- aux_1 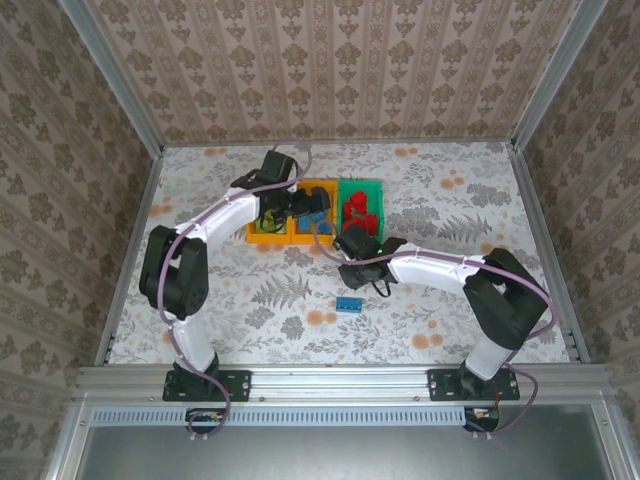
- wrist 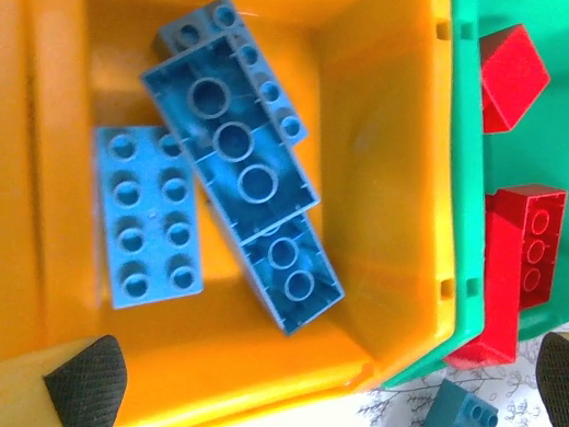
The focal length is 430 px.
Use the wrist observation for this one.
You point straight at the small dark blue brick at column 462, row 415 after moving 7.8 cm to the right and 14.3 cm down.
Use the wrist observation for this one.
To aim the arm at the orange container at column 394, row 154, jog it 2.6 cm to the right and 1.7 cm up.
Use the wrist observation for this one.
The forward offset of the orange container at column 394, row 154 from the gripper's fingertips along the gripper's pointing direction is 8.3 cm.
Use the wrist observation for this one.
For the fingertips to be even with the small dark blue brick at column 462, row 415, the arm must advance 9.3 cm.
